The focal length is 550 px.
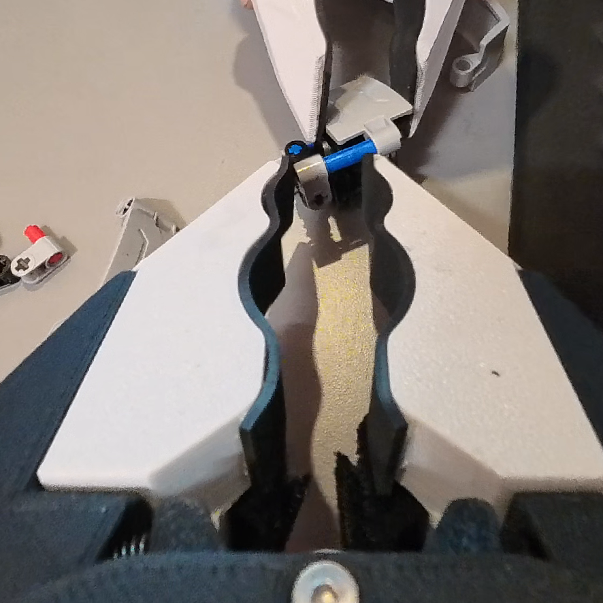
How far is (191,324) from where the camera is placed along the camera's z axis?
0.086 m

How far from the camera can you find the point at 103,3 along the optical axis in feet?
0.715

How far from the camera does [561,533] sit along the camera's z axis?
0.061 meters

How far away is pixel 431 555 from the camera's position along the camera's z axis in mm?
56

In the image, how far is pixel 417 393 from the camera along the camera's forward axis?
7.5 centimetres
